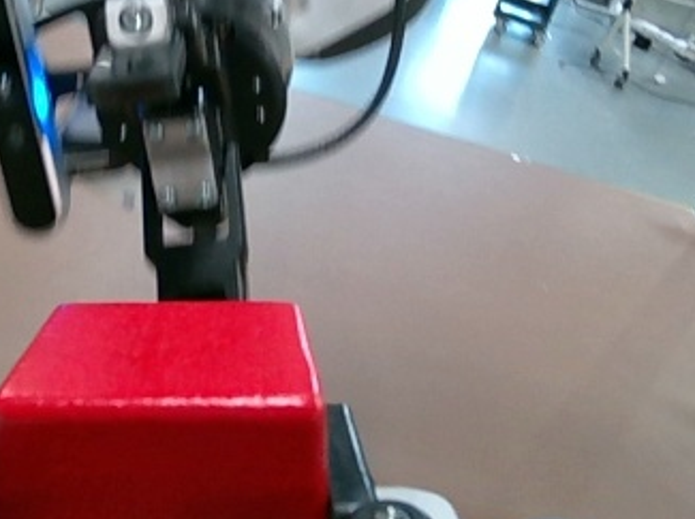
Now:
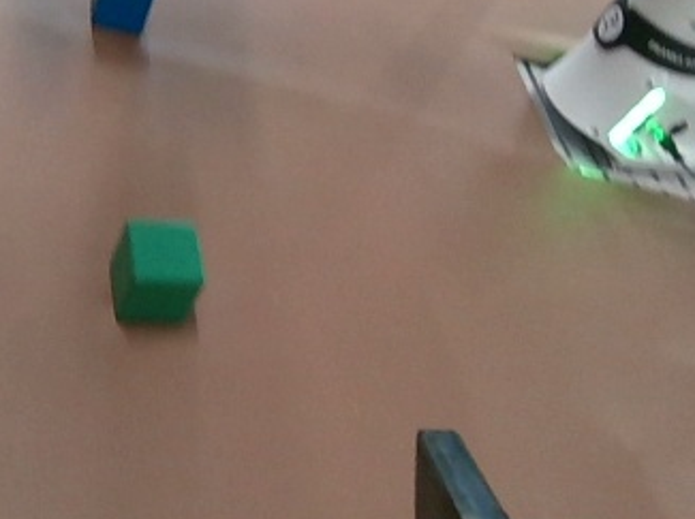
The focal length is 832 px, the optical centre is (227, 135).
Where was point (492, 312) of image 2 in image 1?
out of view
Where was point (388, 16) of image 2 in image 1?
[529, 376]
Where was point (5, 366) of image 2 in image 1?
out of view
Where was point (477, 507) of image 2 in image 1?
on the gripper
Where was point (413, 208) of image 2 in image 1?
out of view
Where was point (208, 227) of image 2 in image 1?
out of view
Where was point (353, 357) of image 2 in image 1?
out of view
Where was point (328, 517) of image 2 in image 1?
out of view
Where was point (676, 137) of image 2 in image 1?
out of view
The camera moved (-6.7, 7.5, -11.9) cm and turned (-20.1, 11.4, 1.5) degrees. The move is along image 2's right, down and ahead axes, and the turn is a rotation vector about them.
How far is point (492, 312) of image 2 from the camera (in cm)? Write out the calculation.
Match in image 1: out of view, so can't triangulate
Estimated depth: about 69.3 cm
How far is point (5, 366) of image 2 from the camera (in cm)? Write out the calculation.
Match in image 1: out of view, so can't triangulate
Estimated depth: about 50.9 cm
